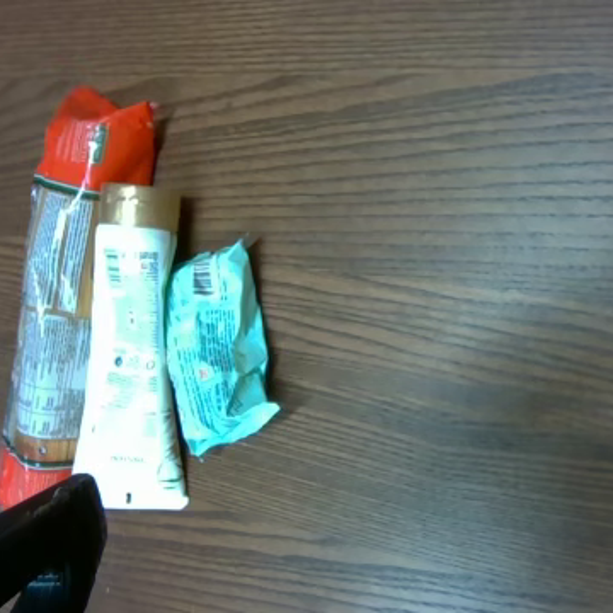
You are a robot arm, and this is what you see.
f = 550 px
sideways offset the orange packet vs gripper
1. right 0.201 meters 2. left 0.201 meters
2

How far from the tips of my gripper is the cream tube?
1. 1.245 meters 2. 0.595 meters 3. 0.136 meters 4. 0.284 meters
4

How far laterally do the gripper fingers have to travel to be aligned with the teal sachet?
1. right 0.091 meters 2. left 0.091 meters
2

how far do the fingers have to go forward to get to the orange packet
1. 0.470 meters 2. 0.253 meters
2

